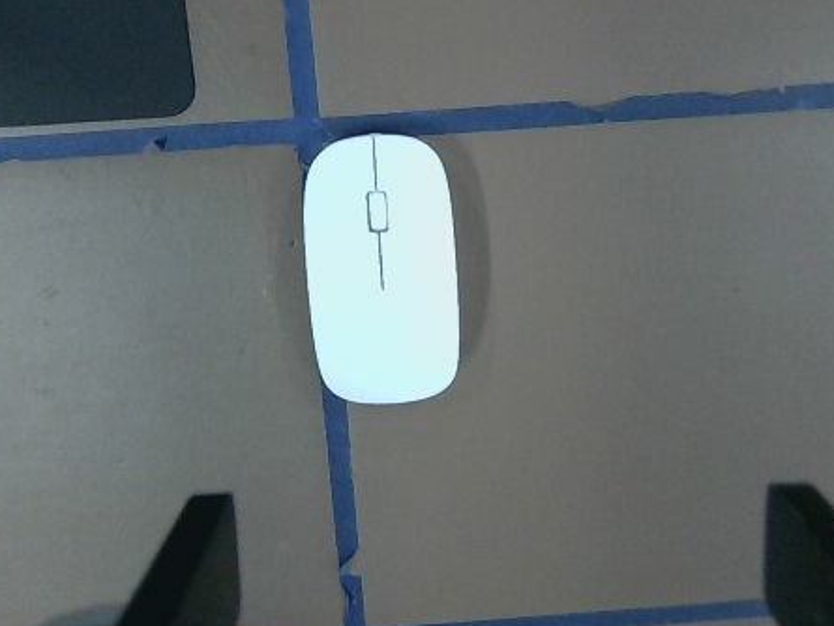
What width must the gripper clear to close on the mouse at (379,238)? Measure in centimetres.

It's about 5.9 cm across.

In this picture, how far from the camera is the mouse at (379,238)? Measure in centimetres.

Close to 34.5 cm.

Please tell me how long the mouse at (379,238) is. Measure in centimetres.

I'd guess 11.5 cm.

